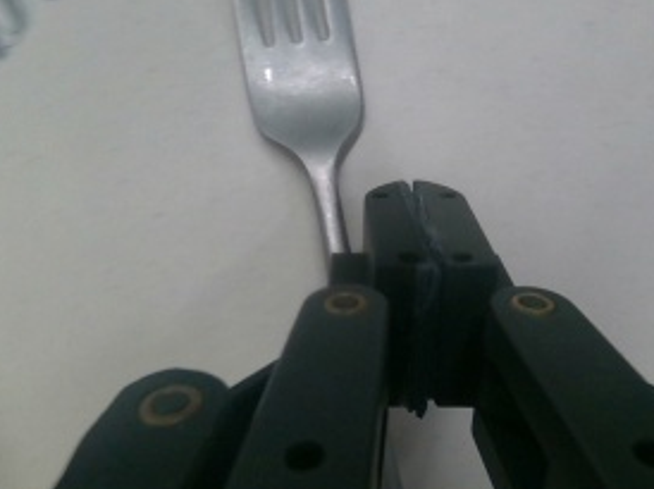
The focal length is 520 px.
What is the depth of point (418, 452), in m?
0.111
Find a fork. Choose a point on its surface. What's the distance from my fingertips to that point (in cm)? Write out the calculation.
Where the fingertips would meet: pixel (397, 254), depth ≈ 10.8 cm
Fork: pixel (301, 79), depth ≈ 10.9 cm
Forward = object depth − fingertip depth = 10.9 − 10.8 = 0.1 cm
Right of the fingertips ≈ -2.0 cm
Down from the fingertips ≈ -3.7 cm
Straight-line distance = √(forward² + right² + down²) = √(0.1² + (-2.0)² + (-3.7)²) = 4.2 cm
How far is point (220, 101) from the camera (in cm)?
10.8
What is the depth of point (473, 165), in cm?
11.3
